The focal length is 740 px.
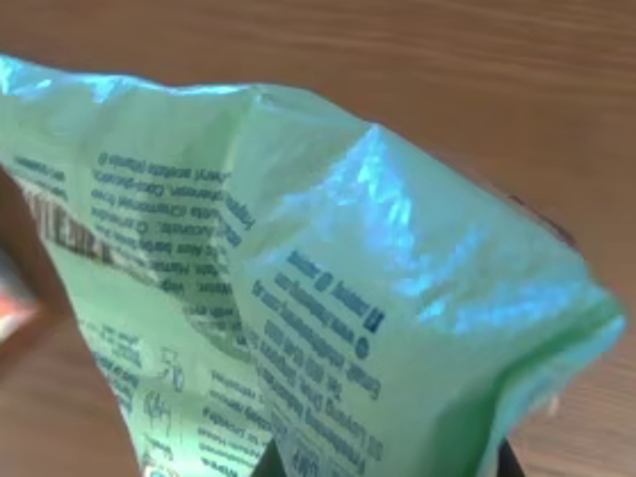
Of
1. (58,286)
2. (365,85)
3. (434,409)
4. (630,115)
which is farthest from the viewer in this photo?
(58,286)

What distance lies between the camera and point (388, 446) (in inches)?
2.71

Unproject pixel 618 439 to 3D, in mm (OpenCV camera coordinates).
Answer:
(122, 81, 298)

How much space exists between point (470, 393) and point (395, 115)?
0.25m

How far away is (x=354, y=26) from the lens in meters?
0.31

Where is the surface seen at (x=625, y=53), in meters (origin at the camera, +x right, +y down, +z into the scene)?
(0.125, -0.075, 0.286)

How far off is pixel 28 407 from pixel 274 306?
12.36 inches

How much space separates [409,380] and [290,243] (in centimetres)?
1.9

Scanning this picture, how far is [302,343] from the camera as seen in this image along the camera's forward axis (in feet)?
0.25

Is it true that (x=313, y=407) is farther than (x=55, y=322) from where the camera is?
No

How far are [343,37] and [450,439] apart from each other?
0.868 ft

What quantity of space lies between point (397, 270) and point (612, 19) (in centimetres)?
25.8

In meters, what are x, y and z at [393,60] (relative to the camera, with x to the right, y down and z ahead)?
(0.032, -0.075, 0.307)

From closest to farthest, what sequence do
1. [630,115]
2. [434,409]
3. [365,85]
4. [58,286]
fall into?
[434,409] < [630,115] < [365,85] < [58,286]

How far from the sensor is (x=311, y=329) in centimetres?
7.4

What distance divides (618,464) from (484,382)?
0.873 ft

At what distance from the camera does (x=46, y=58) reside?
34.2 cm

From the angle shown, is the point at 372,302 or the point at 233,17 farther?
the point at 233,17

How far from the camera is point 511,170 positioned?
0.30 meters

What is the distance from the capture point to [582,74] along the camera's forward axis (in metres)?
0.29

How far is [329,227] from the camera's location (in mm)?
77

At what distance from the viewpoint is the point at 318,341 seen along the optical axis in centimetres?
7.4

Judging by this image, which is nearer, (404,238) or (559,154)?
(404,238)
